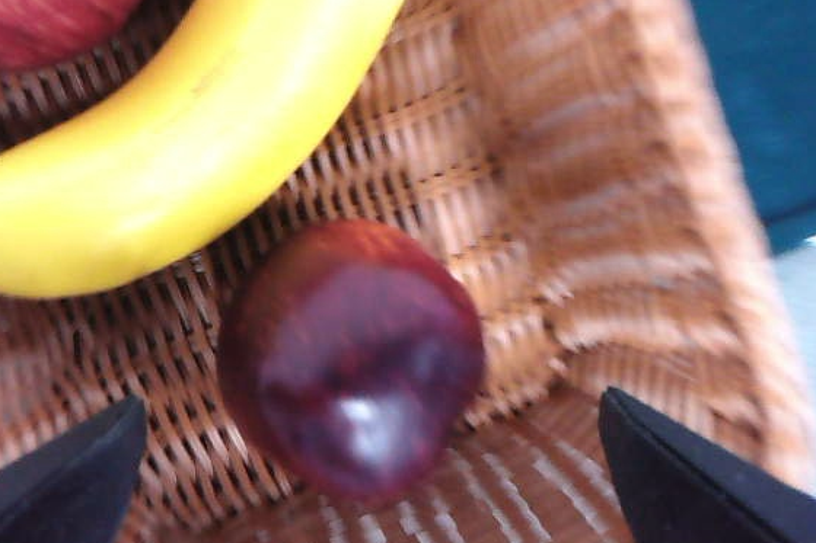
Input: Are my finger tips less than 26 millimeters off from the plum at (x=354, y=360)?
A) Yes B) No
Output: A) Yes
